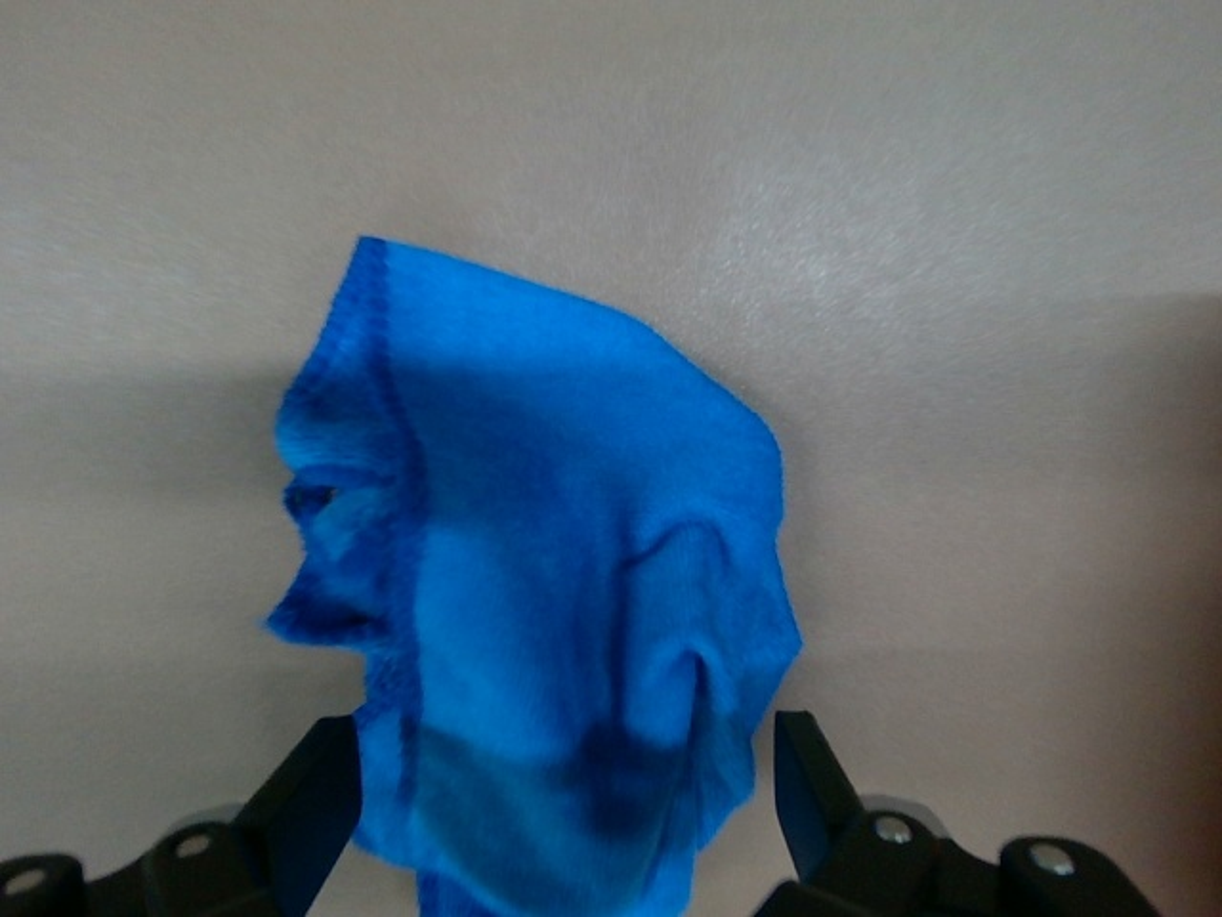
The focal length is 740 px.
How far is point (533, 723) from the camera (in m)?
0.154
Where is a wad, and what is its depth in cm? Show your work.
Location: (554, 554)
Edges: (299, 572), (787, 595)
Apparent span = √((787 - 299)² + (595 - 572)²) = 489 px
Physical span ≈ 10.8 cm
Depth = focal length × physical span / apparent span = 740 × 10.8 / 489 = 16.3 cm
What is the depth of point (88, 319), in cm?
17.2
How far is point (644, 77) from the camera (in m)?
0.163
